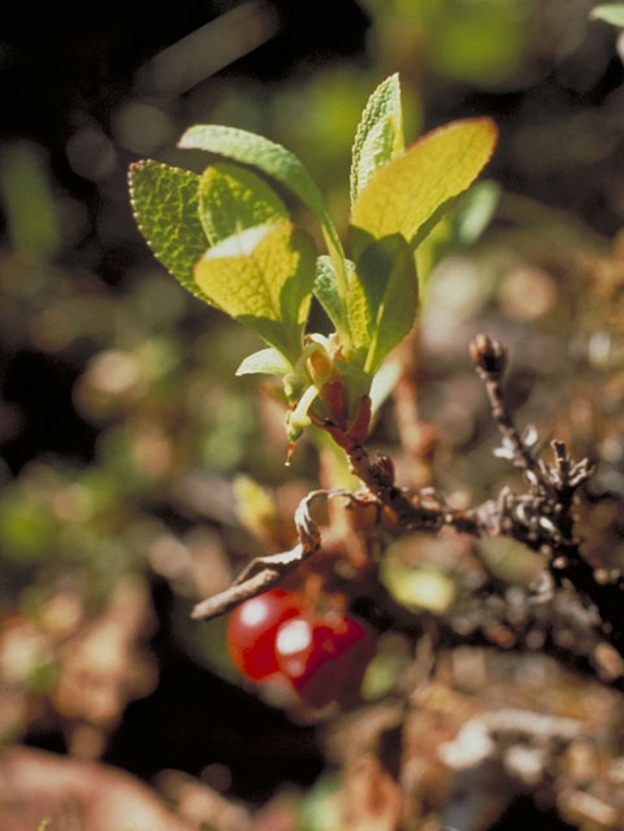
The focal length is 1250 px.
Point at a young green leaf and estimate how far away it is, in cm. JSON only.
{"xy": [274, 169], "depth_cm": 10.0}
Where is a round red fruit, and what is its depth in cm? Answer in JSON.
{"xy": [324, 657], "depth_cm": 13.2}
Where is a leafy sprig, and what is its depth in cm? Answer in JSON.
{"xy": [286, 262], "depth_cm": 10.2}
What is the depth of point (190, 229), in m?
0.112
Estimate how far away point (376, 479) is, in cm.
11.4
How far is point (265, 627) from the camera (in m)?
0.139
